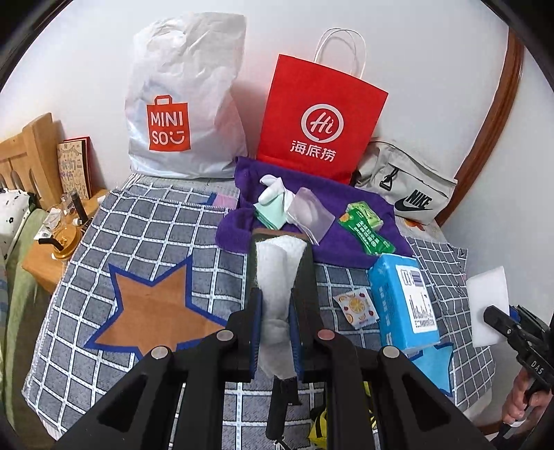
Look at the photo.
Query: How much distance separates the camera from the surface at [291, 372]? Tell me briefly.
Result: It's about 107 mm away.
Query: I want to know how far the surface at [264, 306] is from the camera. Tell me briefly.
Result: Approximately 107 mm.
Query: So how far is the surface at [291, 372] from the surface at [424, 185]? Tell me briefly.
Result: approx 563 mm
